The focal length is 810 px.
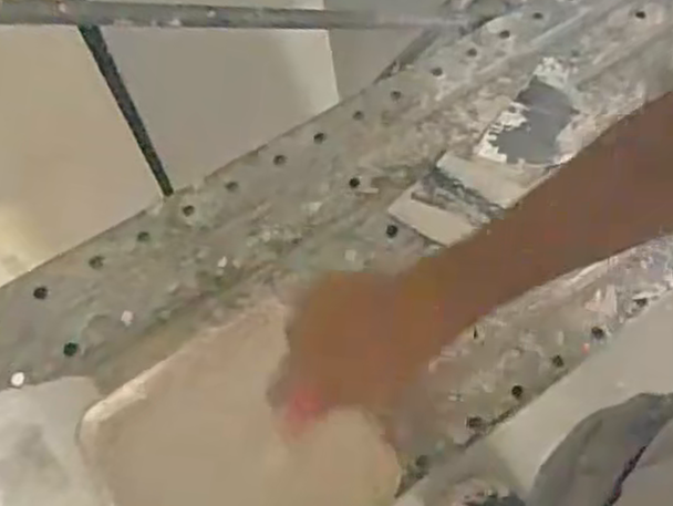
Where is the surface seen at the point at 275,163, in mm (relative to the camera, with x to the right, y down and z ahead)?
(-62, -94, 857)

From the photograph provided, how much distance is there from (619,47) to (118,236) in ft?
1.909

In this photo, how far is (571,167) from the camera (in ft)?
1.720

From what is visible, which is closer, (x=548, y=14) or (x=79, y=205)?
(x=548, y=14)

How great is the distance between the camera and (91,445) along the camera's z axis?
0.672 meters

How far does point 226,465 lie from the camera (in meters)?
0.705

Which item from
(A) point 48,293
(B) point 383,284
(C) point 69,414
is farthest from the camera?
(A) point 48,293

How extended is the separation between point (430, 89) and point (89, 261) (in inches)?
15.66

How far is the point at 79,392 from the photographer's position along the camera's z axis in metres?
0.702

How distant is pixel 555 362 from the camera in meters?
0.748

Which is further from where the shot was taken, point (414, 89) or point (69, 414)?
point (414, 89)

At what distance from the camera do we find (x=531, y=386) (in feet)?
2.445

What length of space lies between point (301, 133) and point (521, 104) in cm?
23.9

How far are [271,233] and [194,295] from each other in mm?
96

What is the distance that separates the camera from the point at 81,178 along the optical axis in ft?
3.589

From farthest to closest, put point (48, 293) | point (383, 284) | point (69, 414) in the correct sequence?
point (48, 293)
point (69, 414)
point (383, 284)

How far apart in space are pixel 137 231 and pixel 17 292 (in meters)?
0.123

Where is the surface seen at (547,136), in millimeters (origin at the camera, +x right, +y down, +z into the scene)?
(228, -125, 852)

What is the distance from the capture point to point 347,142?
86.4cm

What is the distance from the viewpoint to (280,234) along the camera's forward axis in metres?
0.826

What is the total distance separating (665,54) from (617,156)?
44.5cm

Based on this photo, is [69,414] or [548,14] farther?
[548,14]

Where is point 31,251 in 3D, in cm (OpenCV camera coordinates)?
(-39.3, -0.4, 111.3)
